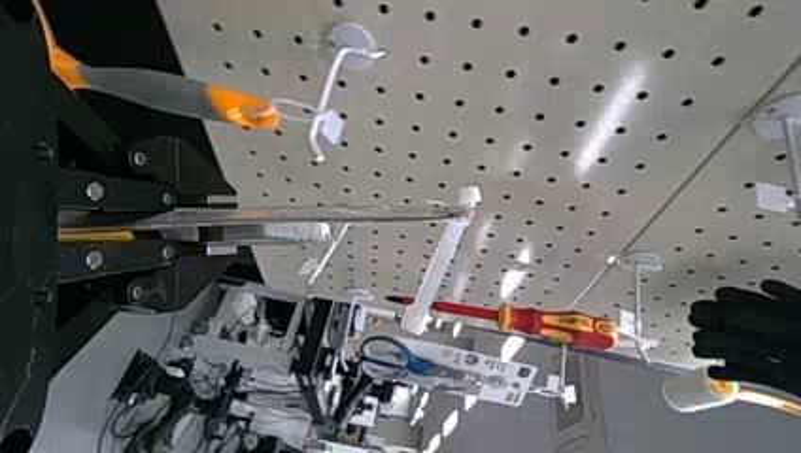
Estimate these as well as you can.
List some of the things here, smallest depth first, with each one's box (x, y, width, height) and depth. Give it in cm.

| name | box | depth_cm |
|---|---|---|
| orange gray handled tool | [34, 0, 246, 128] | 23.5 |
| white pegboard hook | [308, 23, 79, 139] | 26.8 |
| orange gray handled tool | [387, 296, 231, 53] | 33.9 |
| black glove | [690, 279, 111, 117] | 34.7 |
| white pegboard hook | [618, 253, 45, 111] | 39.6 |
| blue handled scissors | [361, 336, 83, 43] | 48.8 |
| white pegboard hook | [332, 289, 42, 83] | 54.8 |

